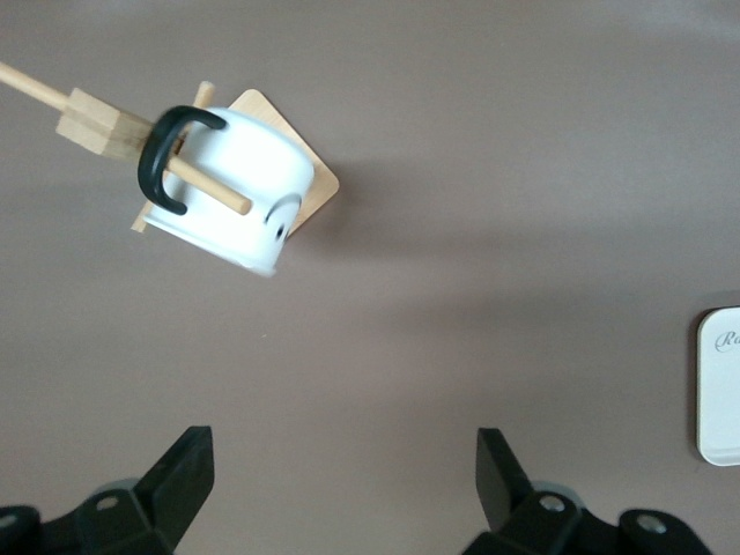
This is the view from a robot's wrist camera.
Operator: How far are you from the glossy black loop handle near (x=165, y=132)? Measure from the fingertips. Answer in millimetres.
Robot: It's 199 millimetres.
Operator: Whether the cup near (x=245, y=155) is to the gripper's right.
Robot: No
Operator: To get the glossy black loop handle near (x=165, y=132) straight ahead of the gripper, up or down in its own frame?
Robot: You'd move up.
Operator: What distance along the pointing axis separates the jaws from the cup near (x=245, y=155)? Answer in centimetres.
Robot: 12.0 centimetres from the fingertips.
